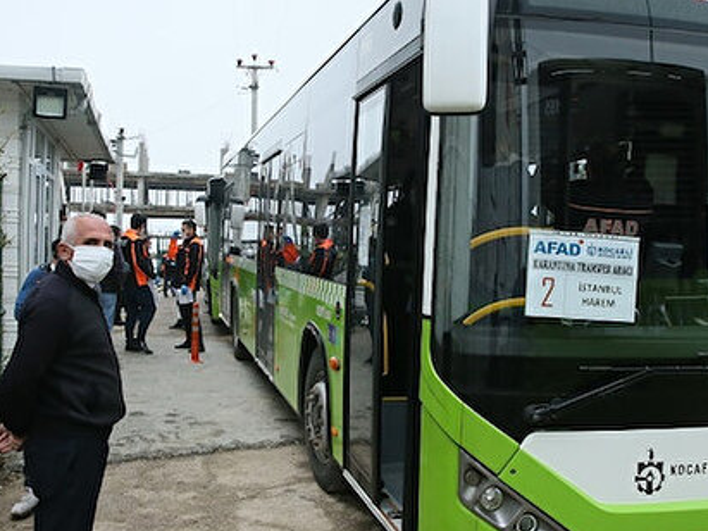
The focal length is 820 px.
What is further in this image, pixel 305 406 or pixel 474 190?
pixel 305 406

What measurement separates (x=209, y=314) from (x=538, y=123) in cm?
1515

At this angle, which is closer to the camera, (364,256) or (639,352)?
(639,352)

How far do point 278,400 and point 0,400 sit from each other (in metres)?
6.00

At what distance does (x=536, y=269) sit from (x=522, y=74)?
31.3 inches

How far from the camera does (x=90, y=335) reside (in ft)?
10.7

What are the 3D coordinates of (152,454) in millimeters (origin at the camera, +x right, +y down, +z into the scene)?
(-1643, 1542, 6859)

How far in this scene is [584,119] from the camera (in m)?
3.31

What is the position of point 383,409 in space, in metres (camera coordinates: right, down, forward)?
(0.17, 0.80, 4.56)

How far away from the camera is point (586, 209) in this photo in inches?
130

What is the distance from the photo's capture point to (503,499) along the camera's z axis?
3.30 m

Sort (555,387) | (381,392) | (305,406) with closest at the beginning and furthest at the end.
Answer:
(555,387) < (381,392) < (305,406)

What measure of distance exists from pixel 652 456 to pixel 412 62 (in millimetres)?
2128

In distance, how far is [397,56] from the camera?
167 inches

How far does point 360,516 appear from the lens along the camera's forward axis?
5.42 meters

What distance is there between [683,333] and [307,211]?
3.63m

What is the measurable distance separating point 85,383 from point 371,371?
67.3 inches

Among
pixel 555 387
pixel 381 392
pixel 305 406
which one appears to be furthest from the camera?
pixel 305 406

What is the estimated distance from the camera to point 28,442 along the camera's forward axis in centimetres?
327

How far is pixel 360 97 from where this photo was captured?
196 inches

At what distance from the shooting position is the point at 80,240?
3.33 metres

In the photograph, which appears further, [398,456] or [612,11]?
[398,456]

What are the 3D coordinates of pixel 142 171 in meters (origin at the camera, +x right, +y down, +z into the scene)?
(-16.30, -7.27, 64.17)
